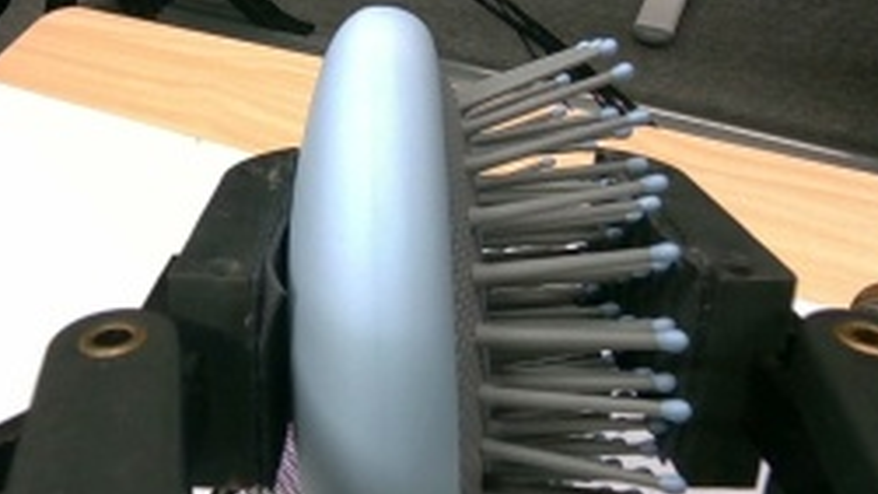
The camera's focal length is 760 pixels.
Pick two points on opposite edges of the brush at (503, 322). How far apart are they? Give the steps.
Actual size ~ 4.0 cm
Endpoints: (292, 291), (683, 349)
Size in the image = sqrt((683 - 292)**2 + (349 - 291)**2) = 395 px
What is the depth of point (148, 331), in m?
0.069
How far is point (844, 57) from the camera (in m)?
1.284
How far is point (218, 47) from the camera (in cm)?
49.8
